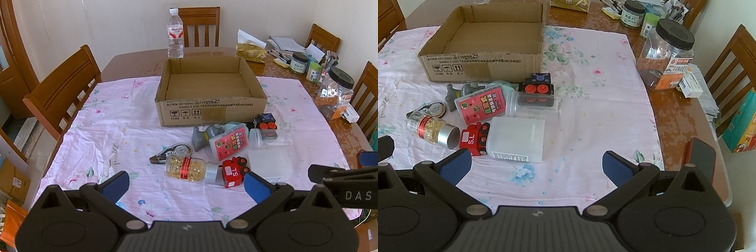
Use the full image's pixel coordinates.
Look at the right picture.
Question: Is the white plastic box located at (517, 139) small enough across to fit a 17 centimetres opening?
Answer: yes

Question: distance from camera to the black block located at (539, 82)?
Answer: 36.9 centimetres

Question: Which is more close to camera, the capsule bottle located at (434, 128) or the pink card box located at (483, 107)?
Answer: the capsule bottle

